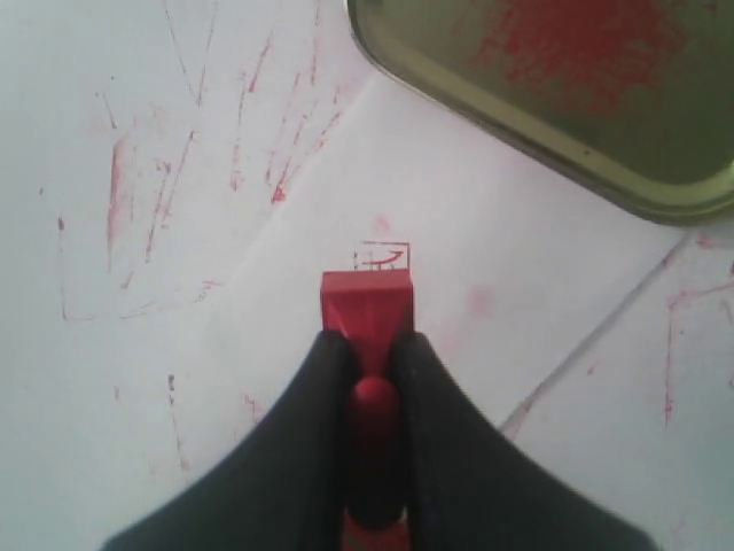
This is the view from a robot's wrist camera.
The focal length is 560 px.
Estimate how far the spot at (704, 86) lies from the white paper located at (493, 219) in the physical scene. Just about 6.8 cm.
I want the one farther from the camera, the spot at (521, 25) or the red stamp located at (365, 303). Looks like the spot at (521, 25).
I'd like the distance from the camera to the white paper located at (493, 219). Close to 18.2 cm.
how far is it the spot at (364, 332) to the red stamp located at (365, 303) Just about 0.6 cm.
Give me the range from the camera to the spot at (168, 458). Depth: 23.5 cm.
